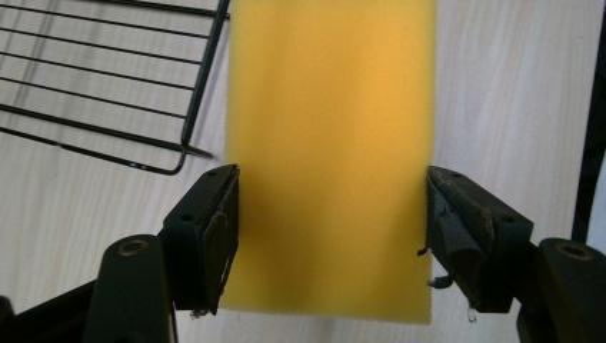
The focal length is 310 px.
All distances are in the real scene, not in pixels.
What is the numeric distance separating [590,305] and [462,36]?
200mm

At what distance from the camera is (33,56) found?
256 mm

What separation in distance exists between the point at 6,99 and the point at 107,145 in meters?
0.108

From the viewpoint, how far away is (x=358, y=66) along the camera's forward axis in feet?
0.318

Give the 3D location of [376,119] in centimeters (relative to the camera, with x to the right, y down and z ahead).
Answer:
(2.3, -1.6, 9.6)

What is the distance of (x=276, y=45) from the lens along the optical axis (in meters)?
0.099

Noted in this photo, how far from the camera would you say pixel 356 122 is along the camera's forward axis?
0.315ft

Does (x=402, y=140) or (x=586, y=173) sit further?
(x=586, y=173)

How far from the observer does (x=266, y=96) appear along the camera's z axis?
99 mm

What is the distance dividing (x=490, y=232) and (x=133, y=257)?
0.075 meters

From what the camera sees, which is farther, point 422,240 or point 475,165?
point 475,165

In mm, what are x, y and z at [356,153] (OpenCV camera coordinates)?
(16, -6, 95)

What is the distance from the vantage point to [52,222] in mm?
229

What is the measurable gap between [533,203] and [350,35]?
0.161 m

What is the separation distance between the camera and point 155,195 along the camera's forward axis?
219 millimetres

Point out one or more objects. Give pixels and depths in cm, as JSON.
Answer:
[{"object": "rack", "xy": [107, 86], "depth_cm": 24.1}]

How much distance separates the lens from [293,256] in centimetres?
9.5
